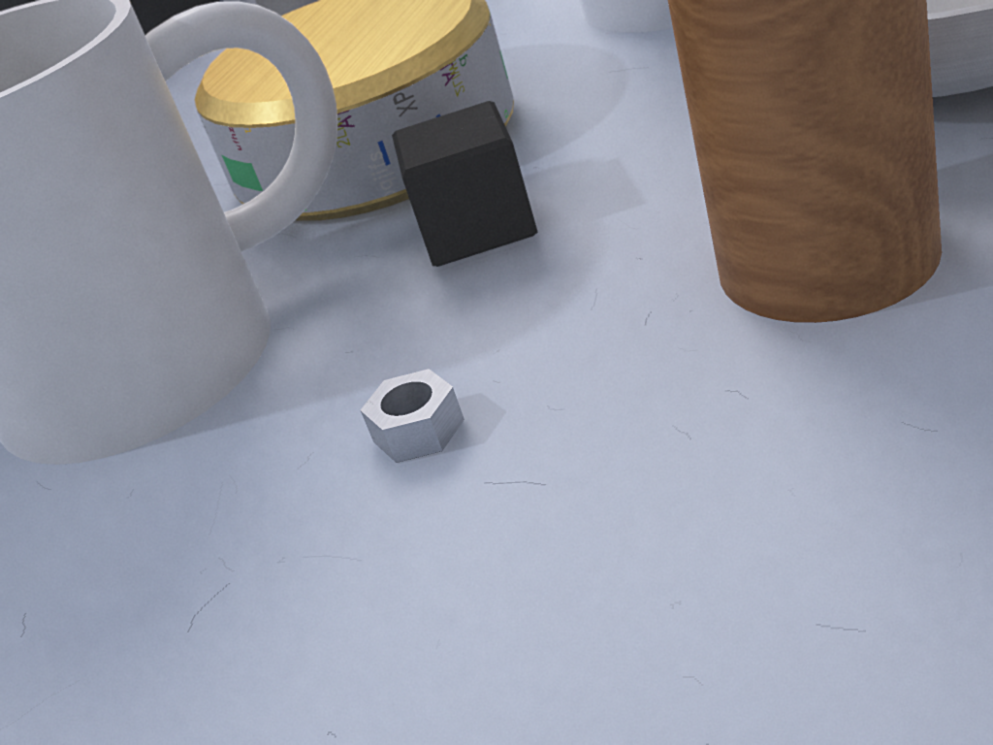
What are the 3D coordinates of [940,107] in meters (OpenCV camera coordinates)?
(0.104, -0.062, 0.285)

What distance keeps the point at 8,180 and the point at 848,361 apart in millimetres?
157

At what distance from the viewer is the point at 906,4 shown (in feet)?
0.659

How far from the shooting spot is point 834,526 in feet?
0.618

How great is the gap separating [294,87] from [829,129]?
5.07 inches

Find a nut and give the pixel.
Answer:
(417,426)

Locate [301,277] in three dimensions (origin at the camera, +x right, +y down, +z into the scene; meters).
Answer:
(-0.049, -0.023, 0.301)

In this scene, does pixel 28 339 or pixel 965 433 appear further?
pixel 28 339

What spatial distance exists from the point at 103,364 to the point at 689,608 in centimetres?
13.2

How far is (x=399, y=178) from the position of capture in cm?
31.2

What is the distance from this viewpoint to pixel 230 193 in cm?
35.5

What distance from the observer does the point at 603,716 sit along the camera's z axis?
0.561ft

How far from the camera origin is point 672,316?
0.245 m

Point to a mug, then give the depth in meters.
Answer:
(131,223), 0.240 meters

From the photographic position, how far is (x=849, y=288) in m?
0.226

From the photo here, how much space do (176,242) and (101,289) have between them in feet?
0.061

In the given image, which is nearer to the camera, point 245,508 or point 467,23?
point 245,508

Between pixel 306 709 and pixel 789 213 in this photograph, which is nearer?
pixel 306 709

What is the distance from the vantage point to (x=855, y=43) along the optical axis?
0.199 metres
